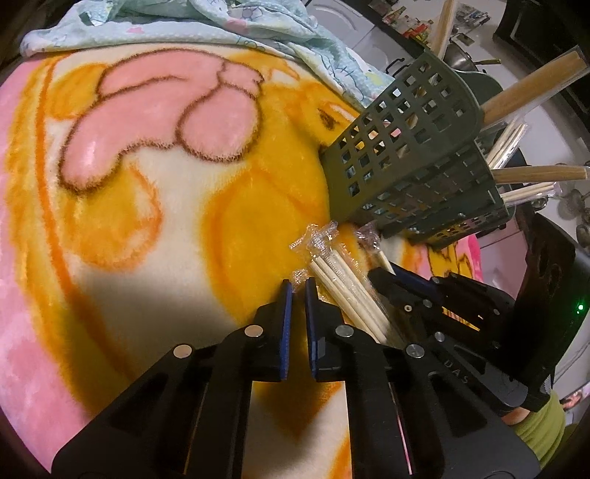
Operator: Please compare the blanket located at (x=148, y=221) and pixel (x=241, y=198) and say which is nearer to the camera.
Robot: The blanket located at (x=148, y=221).
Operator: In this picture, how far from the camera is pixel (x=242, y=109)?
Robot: 0.149m.
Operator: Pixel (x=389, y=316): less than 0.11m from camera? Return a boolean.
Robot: False
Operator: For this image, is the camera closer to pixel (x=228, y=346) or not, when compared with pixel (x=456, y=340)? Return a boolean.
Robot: True
